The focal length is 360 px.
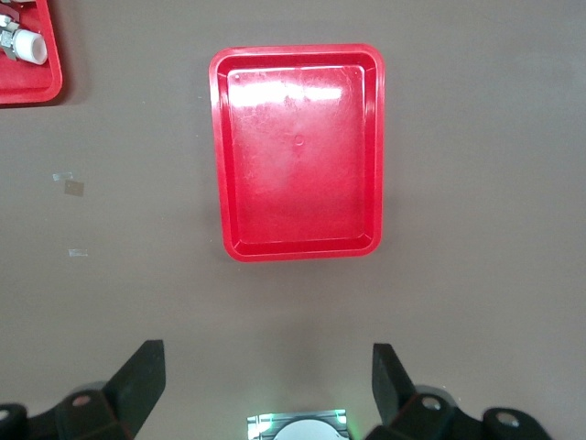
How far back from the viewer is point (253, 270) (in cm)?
62.7

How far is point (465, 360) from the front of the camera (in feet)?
2.255

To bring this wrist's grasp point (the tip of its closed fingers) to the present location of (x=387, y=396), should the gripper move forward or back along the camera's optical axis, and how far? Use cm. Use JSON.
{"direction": "back", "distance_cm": 4.1}

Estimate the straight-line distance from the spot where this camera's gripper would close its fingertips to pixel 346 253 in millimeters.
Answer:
444

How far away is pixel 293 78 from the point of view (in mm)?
554

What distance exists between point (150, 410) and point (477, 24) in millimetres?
657

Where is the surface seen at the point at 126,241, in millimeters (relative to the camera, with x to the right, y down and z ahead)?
(-289, 34, 606)

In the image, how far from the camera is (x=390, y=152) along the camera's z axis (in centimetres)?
59.0

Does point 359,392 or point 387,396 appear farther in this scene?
point 359,392

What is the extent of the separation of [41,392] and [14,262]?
10.24 inches

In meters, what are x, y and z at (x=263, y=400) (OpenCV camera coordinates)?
(-0.063, 0.349, 0.689)

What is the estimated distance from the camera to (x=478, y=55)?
56.0 cm

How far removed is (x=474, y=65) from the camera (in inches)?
22.17

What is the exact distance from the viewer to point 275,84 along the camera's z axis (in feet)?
1.821

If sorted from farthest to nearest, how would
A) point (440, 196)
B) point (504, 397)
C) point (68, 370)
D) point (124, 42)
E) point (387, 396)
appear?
point (504, 397)
point (68, 370)
point (440, 196)
point (124, 42)
point (387, 396)

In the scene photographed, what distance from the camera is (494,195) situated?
24.19 inches

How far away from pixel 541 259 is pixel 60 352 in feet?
2.961

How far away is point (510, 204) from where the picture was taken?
62.0 centimetres

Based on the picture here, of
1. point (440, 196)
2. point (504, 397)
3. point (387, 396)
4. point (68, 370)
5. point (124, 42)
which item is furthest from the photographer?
point (504, 397)

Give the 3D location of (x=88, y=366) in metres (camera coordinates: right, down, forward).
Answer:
(-0.387, 0.270, 0.656)

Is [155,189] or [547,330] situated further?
[547,330]

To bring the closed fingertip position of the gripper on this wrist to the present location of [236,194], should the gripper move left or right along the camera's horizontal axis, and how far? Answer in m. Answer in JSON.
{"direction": "left", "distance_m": 0.087}

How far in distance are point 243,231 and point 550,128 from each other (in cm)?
54.8

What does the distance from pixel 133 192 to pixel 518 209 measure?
0.666 metres

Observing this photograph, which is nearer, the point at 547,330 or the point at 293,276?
the point at 293,276

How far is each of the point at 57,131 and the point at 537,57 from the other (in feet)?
2.555

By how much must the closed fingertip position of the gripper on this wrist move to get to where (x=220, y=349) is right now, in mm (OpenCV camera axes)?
(-130, 180, 496)
